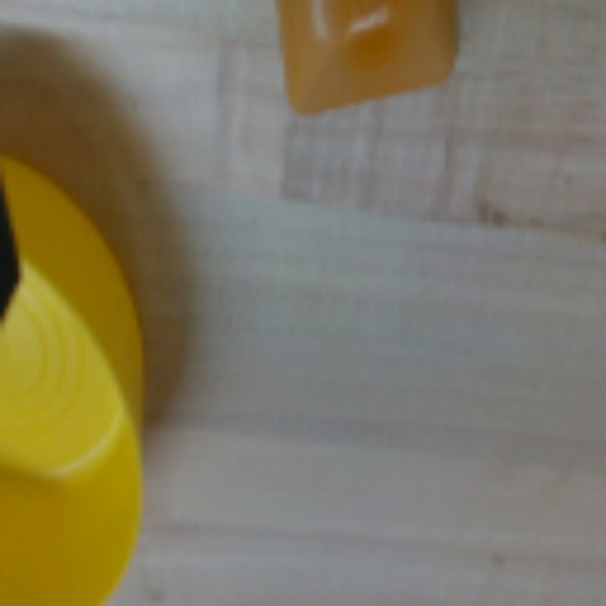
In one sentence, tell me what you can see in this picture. A rounded yellow object with a ringed panel is partly in view on the left, and a glossy orange block-like object pokes in at the top, both over a pale wood-grain surface.
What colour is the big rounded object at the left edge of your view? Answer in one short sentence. It is yellow.
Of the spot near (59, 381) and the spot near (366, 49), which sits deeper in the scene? spot near (59, 381)
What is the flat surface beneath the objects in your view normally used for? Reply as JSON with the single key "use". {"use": "supporting things placed on it"}
